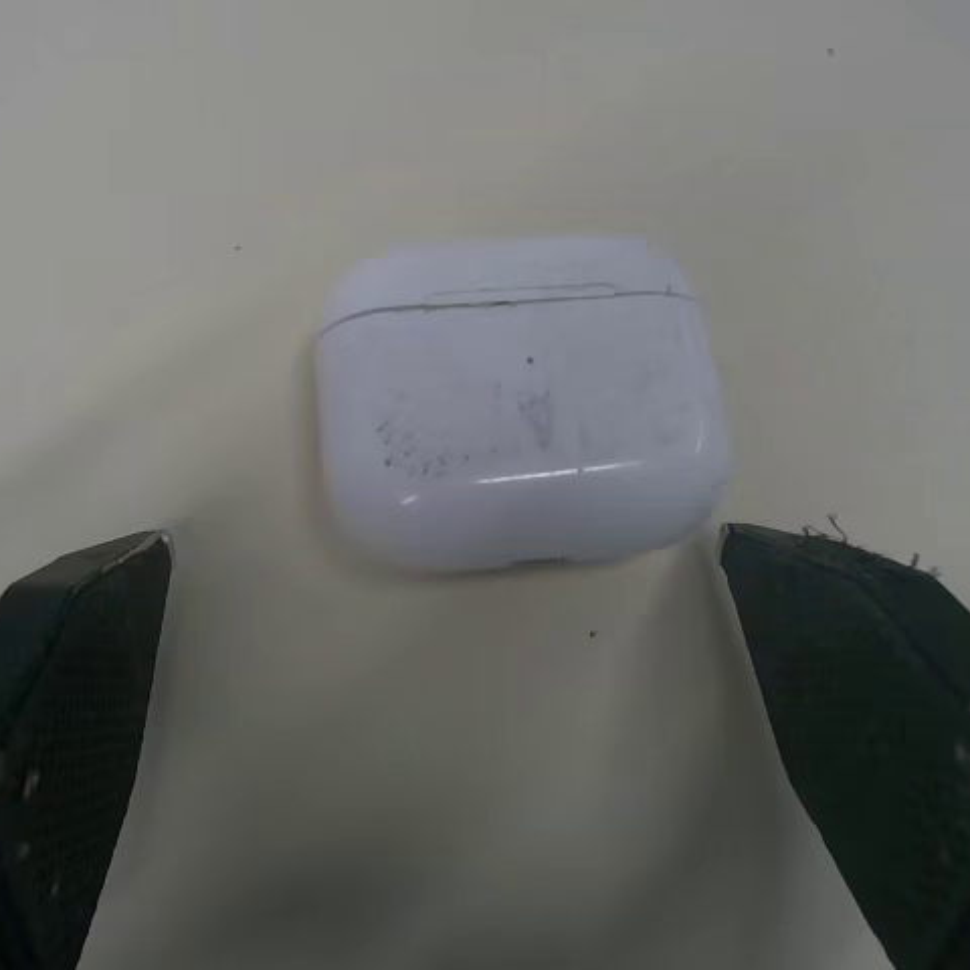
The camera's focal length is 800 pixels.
### How wide is the white earbud case, for grasping purposes? Measure in centimetres. A rough figure will do. Digits only.
5

